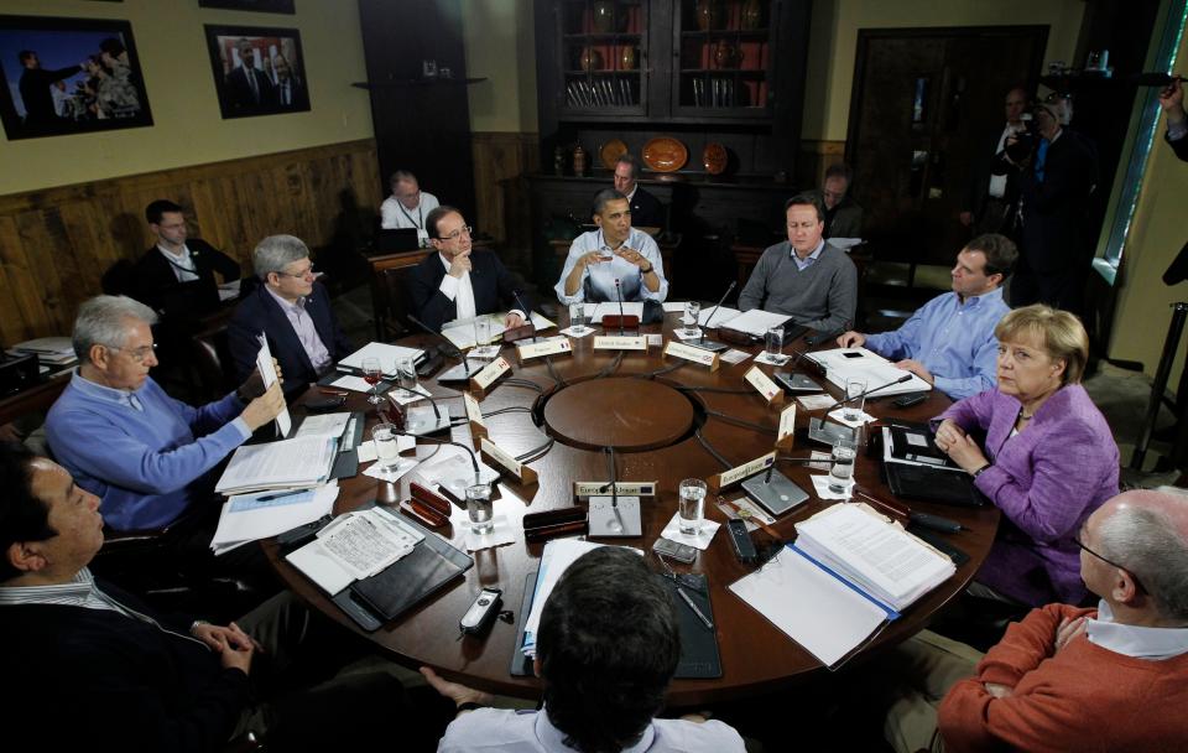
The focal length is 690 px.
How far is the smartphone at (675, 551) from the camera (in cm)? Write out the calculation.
Edge pixels: (652, 545), (696, 558)
Real span across the view: about 10.7 cm
Span in pixels = sqrt((696 - 652)^2 + (558 - 545)^2) = 46 px
Distance from the camera = focal length * real span / span in pixels = 690 * 10.7 / 46 = 160.5 cm
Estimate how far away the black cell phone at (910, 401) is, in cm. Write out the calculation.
Edge pixels: (892, 403), (928, 397)
Real span across the view: about 12.2 cm
Span in pixels = sqrt((928 - 892)^2 + (403 - 397)^2) = 36 px
Distance from the camera = focal length * real span / span in pixels = 690 * 12.2 / 36 = 233.8 cm
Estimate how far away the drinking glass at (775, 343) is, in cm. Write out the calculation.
Edge pixels: (772, 327), (778, 365)
Real span across the view: about 14.6 cm
Span in pixels = sqrt((778 - 772)^2 + (365 - 327)^2) = 38 px
Distance from the camera = focal length * real span / span in pixels = 690 * 14.6 / 38 = 265.1 cm
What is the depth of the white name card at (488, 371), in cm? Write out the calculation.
Edge pixels: (473, 387), (507, 360)
Real span across the view: about 15.4 cm
Span in pixels = sqrt((507 - 473)^2 + (387 - 360)^2) = 43 px
Distance from the camera = focal length * real span / span in pixels = 690 * 15.4 / 43 = 247.1 cm
